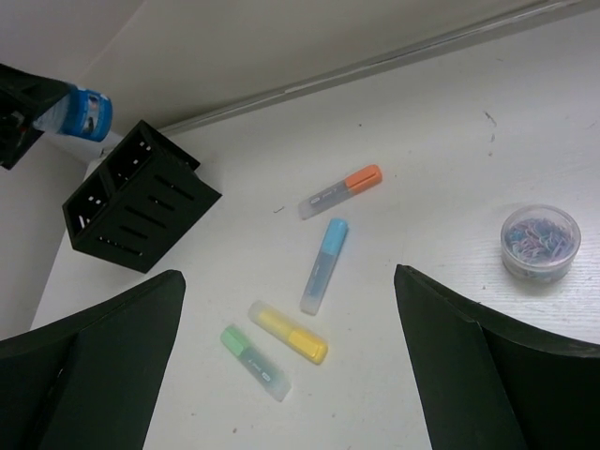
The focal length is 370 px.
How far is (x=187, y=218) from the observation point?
591 mm

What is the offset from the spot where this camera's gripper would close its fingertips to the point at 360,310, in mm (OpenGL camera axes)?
(72, -75, -271)

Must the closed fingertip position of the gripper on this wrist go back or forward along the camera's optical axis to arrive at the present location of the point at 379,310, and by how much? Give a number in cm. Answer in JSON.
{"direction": "forward", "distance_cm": 26.0}

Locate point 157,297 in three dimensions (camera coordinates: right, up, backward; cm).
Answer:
(-4.8, -2.3, -12.3)

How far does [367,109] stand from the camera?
528mm

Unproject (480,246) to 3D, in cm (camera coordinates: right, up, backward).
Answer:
(18.7, -1.9, -38.5)

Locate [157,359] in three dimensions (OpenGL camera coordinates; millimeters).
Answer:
(-48, -44, -122)

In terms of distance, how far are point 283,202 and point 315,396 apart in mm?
258

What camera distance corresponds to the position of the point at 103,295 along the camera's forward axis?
0.652 metres

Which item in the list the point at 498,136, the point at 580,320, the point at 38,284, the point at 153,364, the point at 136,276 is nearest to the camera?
the point at 153,364

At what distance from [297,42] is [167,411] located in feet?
1.841

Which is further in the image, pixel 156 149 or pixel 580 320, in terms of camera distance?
pixel 156 149

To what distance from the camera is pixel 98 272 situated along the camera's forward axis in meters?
0.683

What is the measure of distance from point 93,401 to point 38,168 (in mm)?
968

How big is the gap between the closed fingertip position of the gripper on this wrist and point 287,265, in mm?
343

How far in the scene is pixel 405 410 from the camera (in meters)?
0.361

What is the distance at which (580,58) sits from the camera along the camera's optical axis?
0.409m

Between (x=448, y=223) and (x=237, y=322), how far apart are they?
0.293 metres

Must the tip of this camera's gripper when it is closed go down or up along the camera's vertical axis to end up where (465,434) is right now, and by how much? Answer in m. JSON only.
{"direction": "down", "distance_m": 0.030}

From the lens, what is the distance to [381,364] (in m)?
0.387

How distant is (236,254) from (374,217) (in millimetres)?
208

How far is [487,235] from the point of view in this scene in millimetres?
385

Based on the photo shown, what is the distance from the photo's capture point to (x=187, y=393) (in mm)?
489

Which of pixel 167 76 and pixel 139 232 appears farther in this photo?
pixel 167 76

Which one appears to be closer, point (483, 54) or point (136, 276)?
point (483, 54)

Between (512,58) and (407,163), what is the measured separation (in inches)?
7.08

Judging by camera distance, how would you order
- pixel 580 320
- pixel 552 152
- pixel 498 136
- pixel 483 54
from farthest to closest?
1. pixel 483 54
2. pixel 498 136
3. pixel 552 152
4. pixel 580 320
